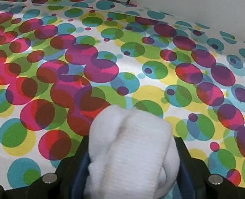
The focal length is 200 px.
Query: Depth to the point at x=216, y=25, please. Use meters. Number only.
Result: 0.247
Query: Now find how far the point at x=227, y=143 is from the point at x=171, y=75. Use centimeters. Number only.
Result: 8.1
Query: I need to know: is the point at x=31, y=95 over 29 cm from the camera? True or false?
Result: false
